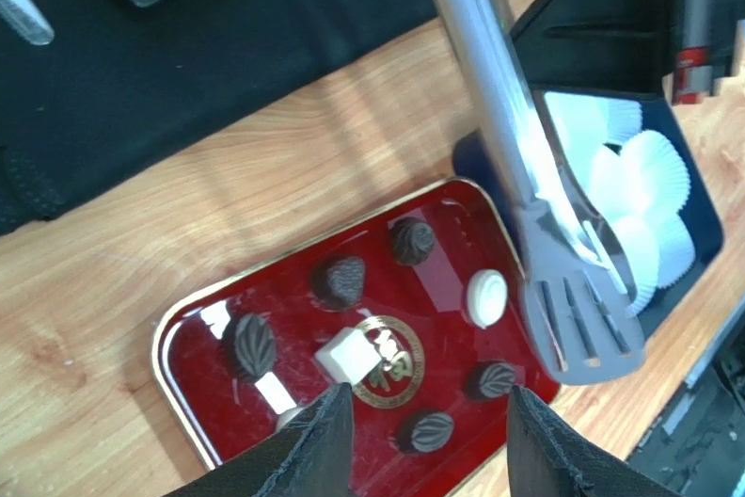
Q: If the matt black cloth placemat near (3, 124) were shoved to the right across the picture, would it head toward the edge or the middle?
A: the middle
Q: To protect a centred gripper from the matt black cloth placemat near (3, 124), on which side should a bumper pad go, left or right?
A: left
